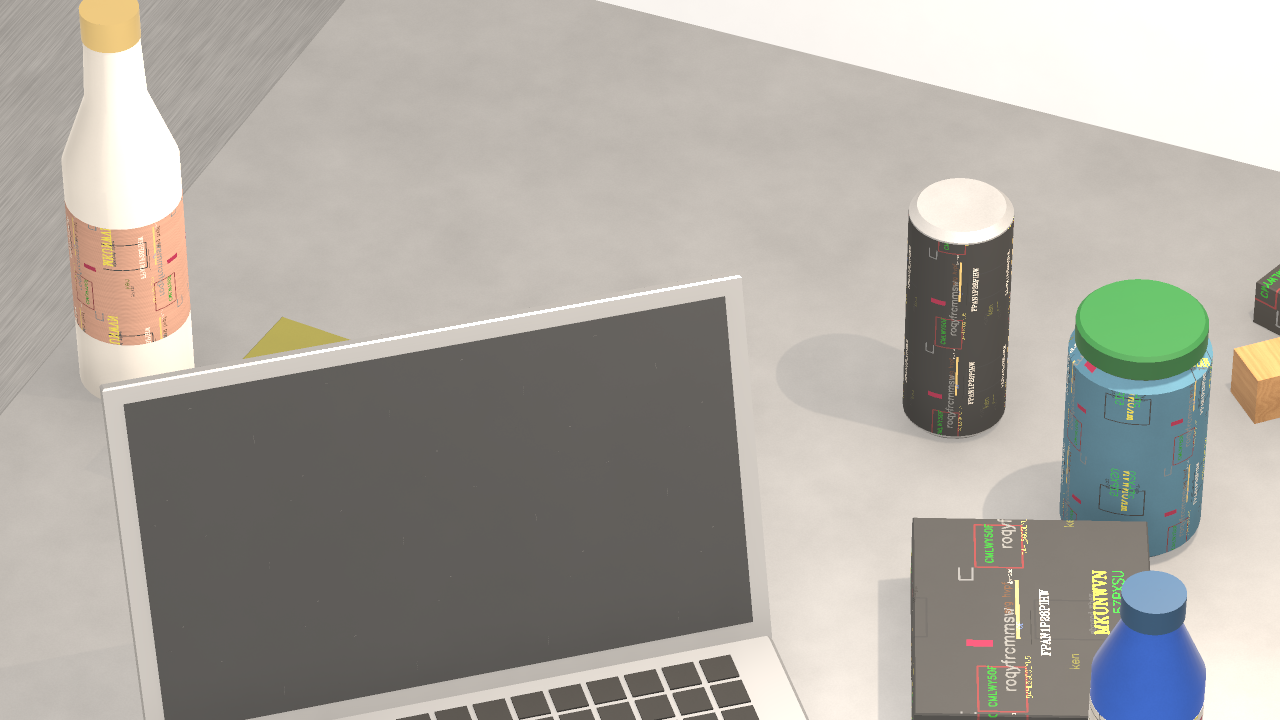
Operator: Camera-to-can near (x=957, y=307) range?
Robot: About 9.3 ft.
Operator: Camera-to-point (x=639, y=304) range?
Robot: About 8.8 ft.
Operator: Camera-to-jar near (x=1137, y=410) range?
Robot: About 9.0 ft.
